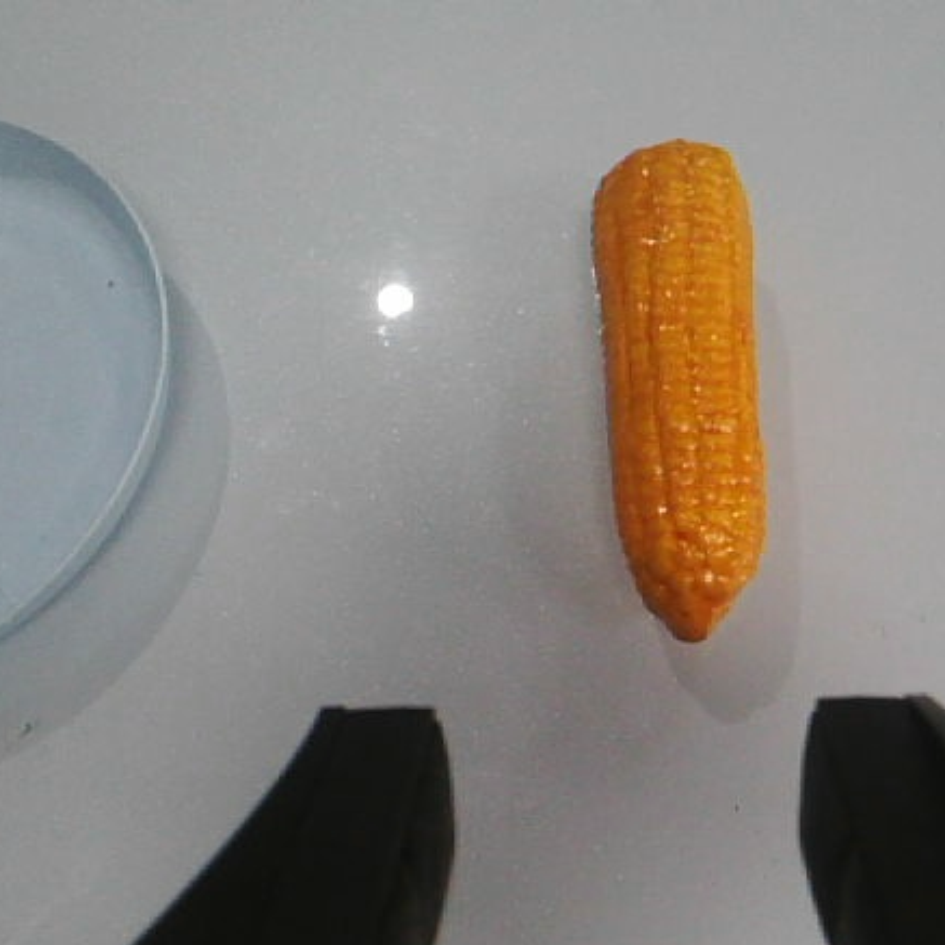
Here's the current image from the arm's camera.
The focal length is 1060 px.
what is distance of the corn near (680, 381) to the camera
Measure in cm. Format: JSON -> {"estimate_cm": 26.3}
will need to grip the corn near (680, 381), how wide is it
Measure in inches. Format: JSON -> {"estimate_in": 1.5}
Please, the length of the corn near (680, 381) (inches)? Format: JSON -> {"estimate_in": 5.2}
